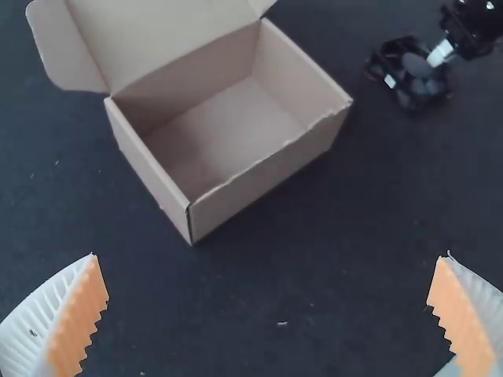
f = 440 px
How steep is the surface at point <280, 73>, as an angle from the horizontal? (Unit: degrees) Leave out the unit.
89
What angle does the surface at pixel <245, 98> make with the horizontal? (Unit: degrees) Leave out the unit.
2
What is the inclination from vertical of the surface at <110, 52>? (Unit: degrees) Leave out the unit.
63
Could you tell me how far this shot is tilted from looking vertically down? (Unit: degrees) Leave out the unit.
26
